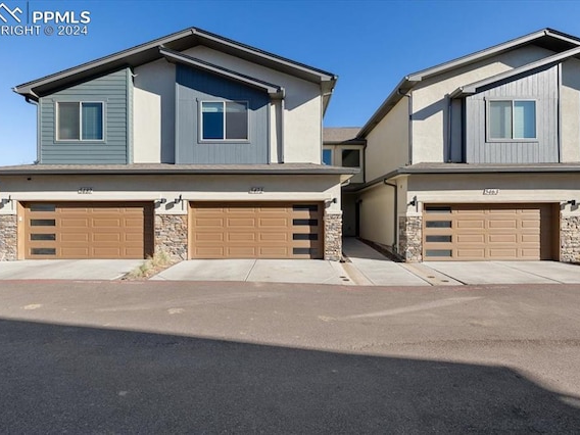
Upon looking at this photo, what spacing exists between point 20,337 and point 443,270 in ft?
34.3

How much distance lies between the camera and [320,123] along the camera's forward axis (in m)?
13.3

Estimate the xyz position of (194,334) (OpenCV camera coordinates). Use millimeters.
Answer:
(-1424, 1746, 5254)

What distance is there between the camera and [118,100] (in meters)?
13.3

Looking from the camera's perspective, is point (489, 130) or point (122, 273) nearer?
point (122, 273)

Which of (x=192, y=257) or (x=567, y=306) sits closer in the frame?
(x=567, y=306)

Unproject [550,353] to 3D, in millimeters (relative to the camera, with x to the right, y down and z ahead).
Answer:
(3388, 1769, 4579)

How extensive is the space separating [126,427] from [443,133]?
1330 centimetres

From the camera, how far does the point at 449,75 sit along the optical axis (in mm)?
13250

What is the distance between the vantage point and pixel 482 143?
1285 cm

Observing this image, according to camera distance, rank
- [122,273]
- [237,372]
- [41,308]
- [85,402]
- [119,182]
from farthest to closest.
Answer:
[119,182]
[122,273]
[41,308]
[237,372]
[85,402]

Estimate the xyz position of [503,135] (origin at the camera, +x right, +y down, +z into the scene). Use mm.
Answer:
(7873, -3024, 12974)

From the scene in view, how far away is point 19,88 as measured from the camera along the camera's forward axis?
509 inches

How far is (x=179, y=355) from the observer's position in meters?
4.47

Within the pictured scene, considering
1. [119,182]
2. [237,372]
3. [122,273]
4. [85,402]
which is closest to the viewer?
[85,402]

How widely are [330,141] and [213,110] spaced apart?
371 inches

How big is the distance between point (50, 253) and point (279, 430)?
13125mm

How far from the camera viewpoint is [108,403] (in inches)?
131

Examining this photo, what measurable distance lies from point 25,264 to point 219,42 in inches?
407

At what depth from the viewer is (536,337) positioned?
5.17 metres

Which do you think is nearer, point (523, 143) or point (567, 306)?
point (567, 306)

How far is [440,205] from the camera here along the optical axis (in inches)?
500

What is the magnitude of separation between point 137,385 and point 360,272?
790 centimetres
